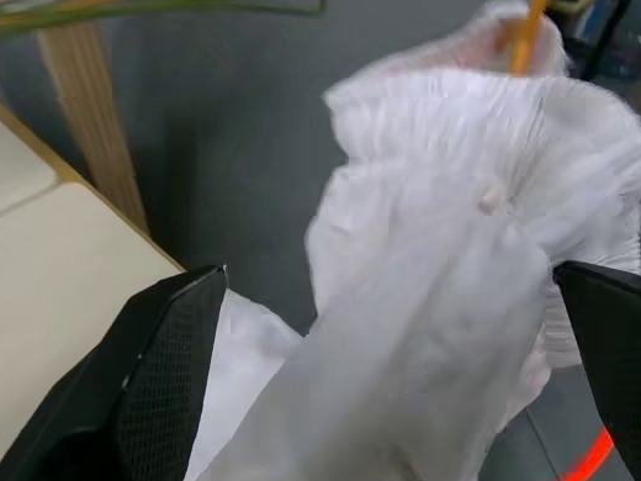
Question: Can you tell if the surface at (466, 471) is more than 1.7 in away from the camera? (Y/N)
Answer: Y

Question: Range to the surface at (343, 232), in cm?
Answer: 13.4 cm.

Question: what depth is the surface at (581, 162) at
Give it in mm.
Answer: Roughly 105 mm from the viewpoint.

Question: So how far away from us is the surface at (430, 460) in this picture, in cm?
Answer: The depth is 9.6 cm.

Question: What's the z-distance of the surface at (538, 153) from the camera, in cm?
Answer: Estimated at 11.1 cm.

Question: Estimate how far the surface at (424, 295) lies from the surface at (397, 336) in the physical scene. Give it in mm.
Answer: Estimated: 10 mm.

